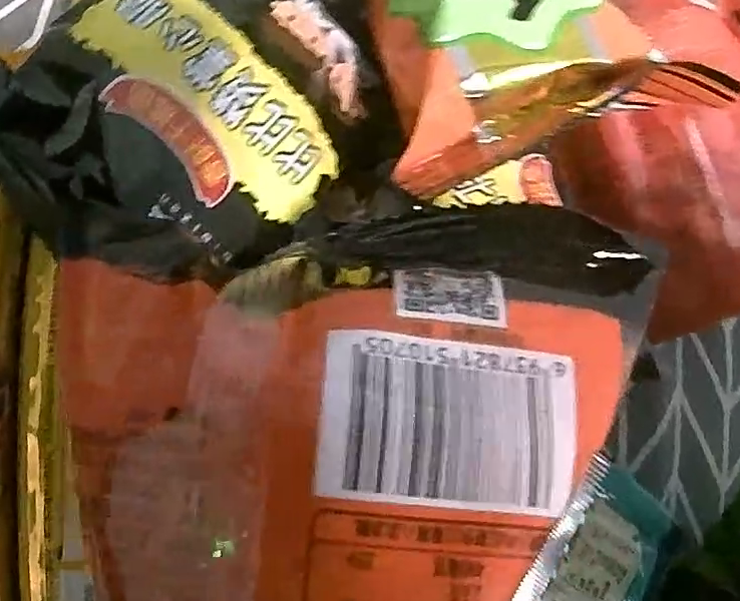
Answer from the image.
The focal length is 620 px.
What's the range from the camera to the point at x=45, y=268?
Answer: Close to 12.5 centimeters.
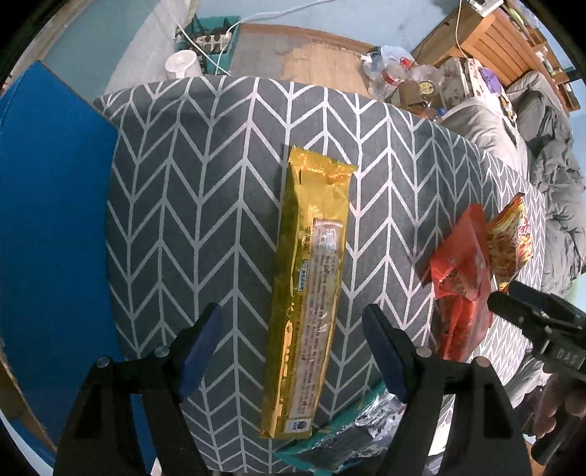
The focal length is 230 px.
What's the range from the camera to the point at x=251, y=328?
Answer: Close to 15.1 centimeters.
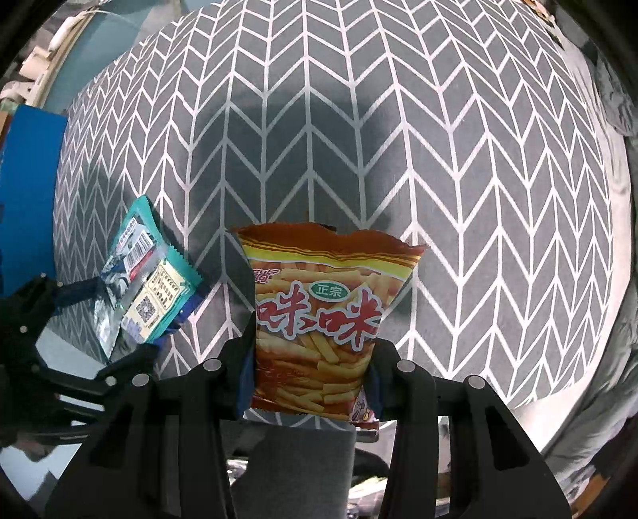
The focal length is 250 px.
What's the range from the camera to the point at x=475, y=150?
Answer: Close to 11.2 centimeters.
